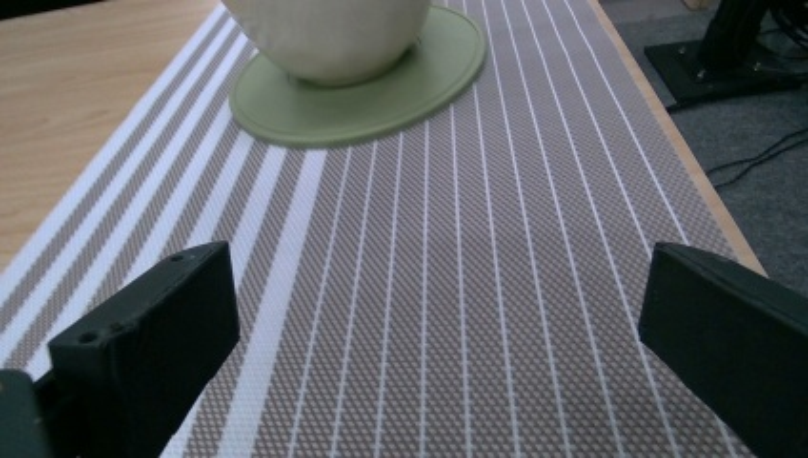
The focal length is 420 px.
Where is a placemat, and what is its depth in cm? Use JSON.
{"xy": [456, 287], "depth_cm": 14.5}
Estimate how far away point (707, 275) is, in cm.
7.3
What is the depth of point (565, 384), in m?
0.12
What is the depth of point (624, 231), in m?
0.15
